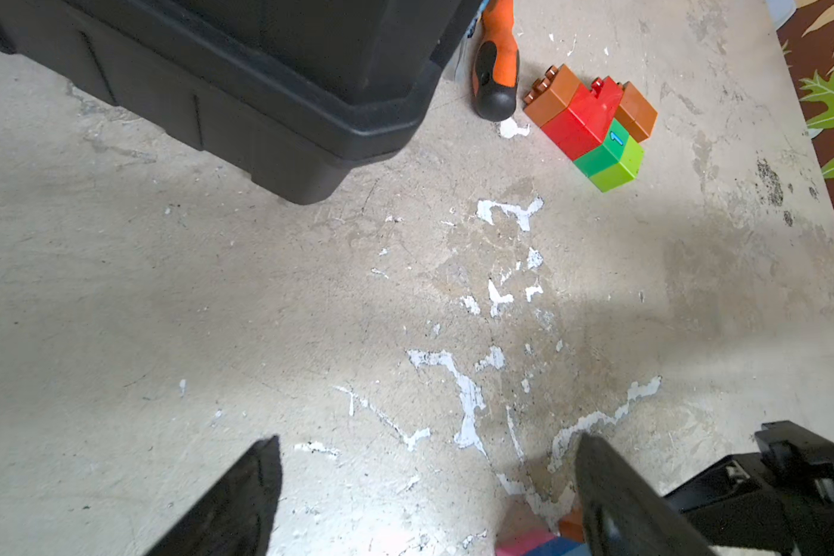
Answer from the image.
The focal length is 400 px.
[request] Relative to the gripper's current aim, how far over and up or down is the screwdriver seen at 497,56? Tell me briefly.
[reply] Just 4.4cm to the right and 6.5cm up.
[request] camera to the screwdriver seen at 497,56 distance pls
Tell me briefly.
[reply] The depth is 27.9cm.
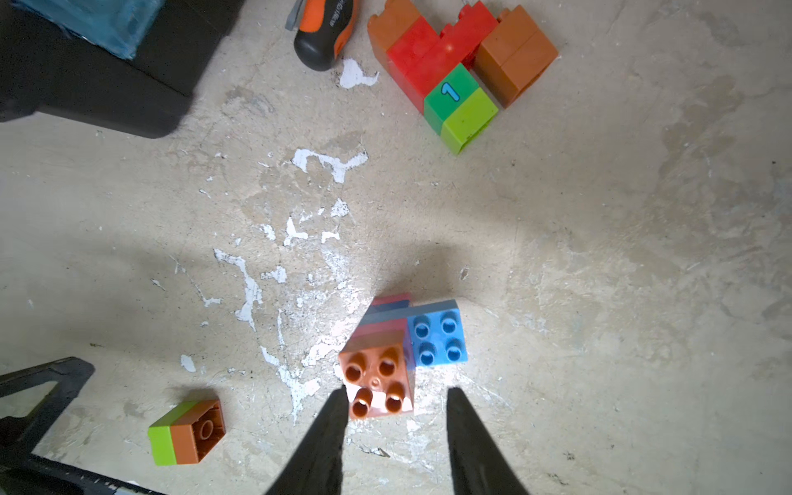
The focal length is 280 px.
[request] Relative to the gripper's current aim, how far over and up or down is the red bricks seen at 412,46? Tell me briefly.
[reply] Just 1.0cm to the right and 11.6cm up.
[request] camera to the red bricks seen at 412,46 distance pls
Tell me briefly.
[reply] The depth is 18.1cm.
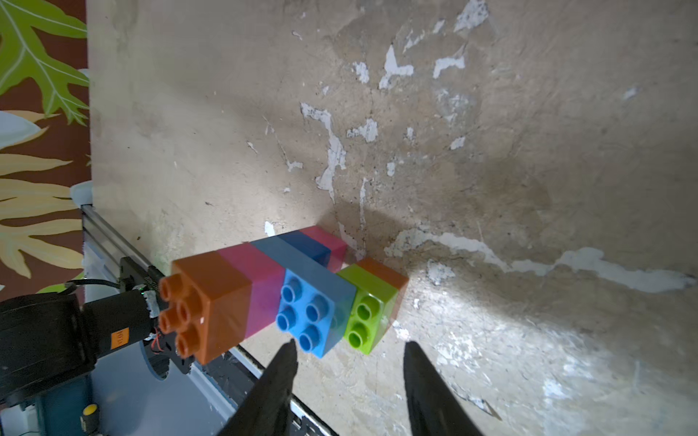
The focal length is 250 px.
[request] Relative to the gripper's current aim, how far over and up or down is the long column seen at 246,287? Tell me briefly.
[reply] Just 4.5cm to the left and 1.3cm up.
[request] camera to the long column seen at 246,287 distance pls
Tell me briefly.
[reply] The depth is 10.8cm.
